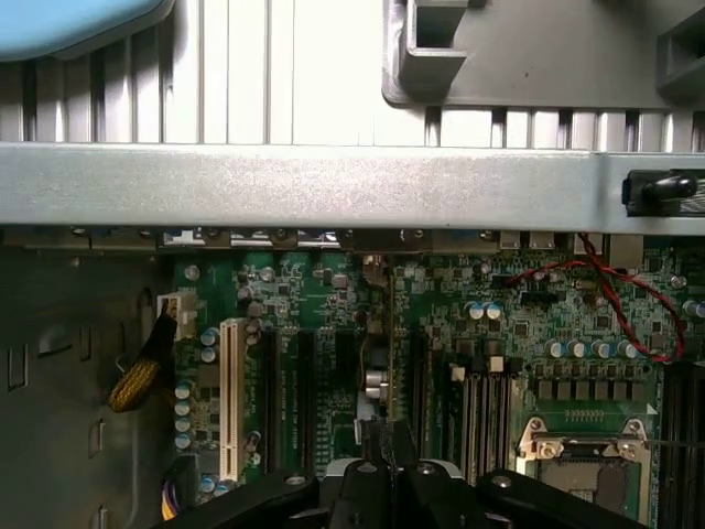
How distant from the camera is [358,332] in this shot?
0.793 feet

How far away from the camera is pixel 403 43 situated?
22.3cm

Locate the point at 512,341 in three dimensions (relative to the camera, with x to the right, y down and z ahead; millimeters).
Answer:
(90, 40, 242)

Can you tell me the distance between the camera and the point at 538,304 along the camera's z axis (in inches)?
9.40

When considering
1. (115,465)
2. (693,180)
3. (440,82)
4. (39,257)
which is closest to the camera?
(693,180)

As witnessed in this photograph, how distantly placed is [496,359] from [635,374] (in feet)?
0.288

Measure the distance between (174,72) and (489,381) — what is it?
9.73 inches

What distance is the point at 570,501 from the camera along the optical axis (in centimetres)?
8.9

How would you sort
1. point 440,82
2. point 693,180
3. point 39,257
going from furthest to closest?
point 440,82 > point 39,257 > point 693,180

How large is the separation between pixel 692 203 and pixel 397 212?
0.203ft

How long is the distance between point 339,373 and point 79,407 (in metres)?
0.124

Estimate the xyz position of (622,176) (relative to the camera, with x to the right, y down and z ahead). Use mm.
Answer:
(56, -19, 89)

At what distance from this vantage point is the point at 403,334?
0.793 feet

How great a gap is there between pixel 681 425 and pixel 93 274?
311mm

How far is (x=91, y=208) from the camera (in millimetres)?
88

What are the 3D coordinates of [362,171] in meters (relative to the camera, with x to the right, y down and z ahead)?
(0.002, -0.020, 0.087)

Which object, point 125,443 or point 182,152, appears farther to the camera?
point 125,443

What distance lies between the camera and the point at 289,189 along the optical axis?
87 millimetres

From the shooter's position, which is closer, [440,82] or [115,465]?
[115,465]

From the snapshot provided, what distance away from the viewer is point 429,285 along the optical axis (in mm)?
241

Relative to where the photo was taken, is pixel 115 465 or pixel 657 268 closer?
pixel 115 465

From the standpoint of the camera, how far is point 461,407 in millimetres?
226

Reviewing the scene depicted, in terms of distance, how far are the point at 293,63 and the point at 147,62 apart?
0.277 feet
